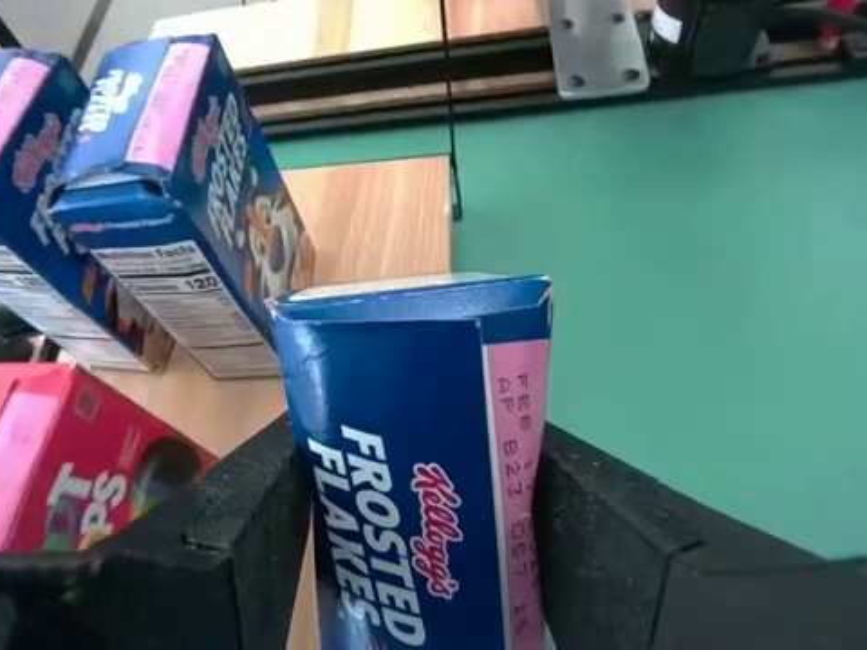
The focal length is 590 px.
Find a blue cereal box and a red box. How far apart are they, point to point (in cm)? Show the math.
Blue cereal box: pixel (176, 204), depth ≈ 16.3 cm
Red box: pixel (35, 461), depth ≈ 12.5 cm
Gap in the image plane ≈ 6.6 cm
Depth gap = 16.3 - 12.5 = 3.8 cm
Total distance = sqrt(gap in the image plane^2 + depth gap^2) = sqrt(6.6^2 + 3.8^2) = 7.6 cm
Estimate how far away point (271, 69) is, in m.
0.411
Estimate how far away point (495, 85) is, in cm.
37.6
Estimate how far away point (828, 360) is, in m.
0.256
